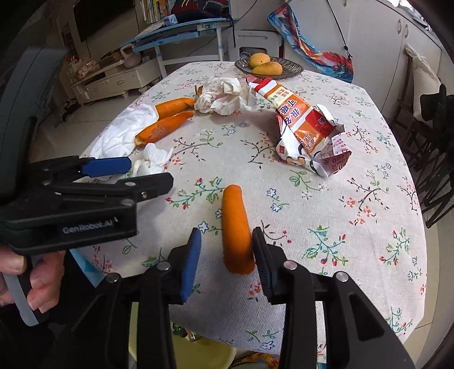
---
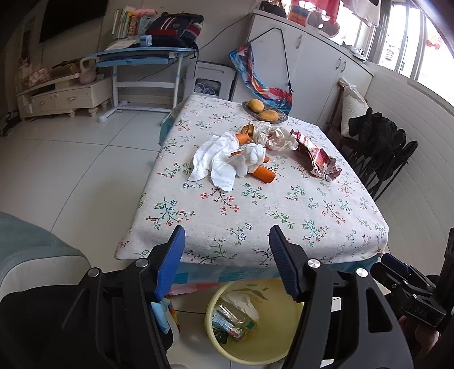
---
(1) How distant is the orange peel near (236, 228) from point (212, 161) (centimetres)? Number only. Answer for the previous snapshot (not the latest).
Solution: 8.6
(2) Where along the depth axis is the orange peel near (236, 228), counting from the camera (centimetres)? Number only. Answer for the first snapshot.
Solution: 10.9
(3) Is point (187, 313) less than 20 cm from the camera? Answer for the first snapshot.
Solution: yes
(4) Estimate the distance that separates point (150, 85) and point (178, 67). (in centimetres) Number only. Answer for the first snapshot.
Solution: 31.6
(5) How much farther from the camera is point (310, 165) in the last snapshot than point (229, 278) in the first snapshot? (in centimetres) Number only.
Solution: 25.9
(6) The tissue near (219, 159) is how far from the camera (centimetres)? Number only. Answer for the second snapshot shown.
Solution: 27.3
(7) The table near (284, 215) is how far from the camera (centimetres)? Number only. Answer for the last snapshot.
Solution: 23.7
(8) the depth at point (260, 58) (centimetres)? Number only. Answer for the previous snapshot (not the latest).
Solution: 30.6
